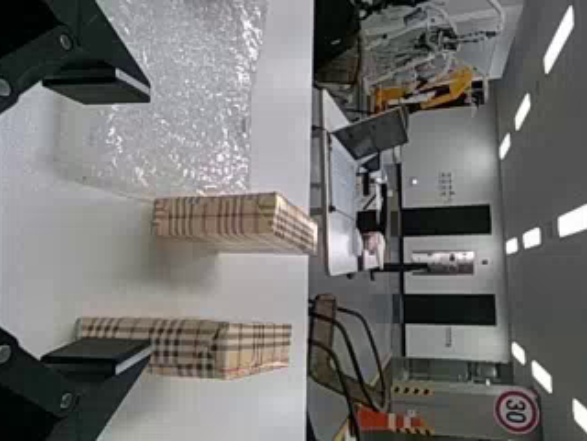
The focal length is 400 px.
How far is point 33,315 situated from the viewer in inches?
9.10

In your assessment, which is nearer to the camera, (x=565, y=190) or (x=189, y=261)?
(x=189, y=261)

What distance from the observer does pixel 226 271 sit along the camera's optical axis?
429 millimetres

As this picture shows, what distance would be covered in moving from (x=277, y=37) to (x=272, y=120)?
14.0 centimetres

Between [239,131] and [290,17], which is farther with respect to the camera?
[290,17]

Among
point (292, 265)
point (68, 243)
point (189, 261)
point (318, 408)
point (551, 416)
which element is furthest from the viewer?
point (551, 416)

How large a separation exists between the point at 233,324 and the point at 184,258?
0.481 ft

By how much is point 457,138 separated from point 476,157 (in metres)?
0.54

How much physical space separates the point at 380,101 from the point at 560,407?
17.692 feet

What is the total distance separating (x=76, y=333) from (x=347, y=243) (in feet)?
4.11

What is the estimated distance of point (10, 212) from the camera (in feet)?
0.73

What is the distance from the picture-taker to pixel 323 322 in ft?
6.46

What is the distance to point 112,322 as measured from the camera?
246 millimetres

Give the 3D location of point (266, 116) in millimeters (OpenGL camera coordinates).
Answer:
(-35, 142, -550)

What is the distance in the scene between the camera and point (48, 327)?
0.24 metres

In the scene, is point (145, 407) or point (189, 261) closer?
point (145, 407)

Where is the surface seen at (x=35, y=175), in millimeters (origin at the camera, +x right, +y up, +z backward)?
(-143, 25, -236)

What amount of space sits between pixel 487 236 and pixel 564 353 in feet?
10.19

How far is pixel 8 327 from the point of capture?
218mm

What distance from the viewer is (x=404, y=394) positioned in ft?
24.40

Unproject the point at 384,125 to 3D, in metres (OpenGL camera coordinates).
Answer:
(0.300, 0.312, -1.289)

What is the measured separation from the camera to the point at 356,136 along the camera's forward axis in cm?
134.3

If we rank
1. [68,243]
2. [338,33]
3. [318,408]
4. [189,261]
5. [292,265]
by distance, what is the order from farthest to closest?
1. [318,408]
2. [338,33]
3. [292,265]
4. [189,261]
5. [68,243]
